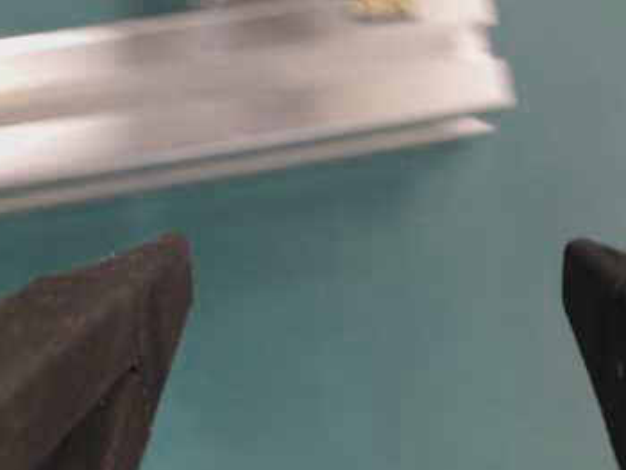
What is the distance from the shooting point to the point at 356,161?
26.4 cm

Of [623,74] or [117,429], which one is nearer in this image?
[117,429]

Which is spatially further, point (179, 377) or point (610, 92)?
point (610, 92)

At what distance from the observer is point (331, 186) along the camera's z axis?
0.263 m

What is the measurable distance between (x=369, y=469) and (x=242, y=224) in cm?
6.2

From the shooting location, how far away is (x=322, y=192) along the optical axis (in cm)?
26.2

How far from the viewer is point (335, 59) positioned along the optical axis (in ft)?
0.791

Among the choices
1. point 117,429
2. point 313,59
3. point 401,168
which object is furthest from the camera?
point 401,168

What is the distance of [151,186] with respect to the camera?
0.256 m

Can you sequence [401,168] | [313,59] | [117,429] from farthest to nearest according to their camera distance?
[401,168] → [313,59] → [117,429]

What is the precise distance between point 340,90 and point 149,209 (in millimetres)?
52

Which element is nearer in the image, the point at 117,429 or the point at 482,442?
the point at 117,429

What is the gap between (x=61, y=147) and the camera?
230mm

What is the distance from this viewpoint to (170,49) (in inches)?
9.39

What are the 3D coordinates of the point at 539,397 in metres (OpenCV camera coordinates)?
(0.052, 0.037, 0.259)

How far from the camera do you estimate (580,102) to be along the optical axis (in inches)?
10.78

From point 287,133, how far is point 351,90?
0.055ft

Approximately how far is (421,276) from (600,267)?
117 millimetres

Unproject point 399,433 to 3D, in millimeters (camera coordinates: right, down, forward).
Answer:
(19, 44, 254)

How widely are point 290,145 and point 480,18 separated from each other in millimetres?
50

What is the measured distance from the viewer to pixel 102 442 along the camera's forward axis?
134 millimetres

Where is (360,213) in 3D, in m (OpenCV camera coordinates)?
(0.011, -0.005, 0.262)

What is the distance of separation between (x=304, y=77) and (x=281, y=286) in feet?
0.159
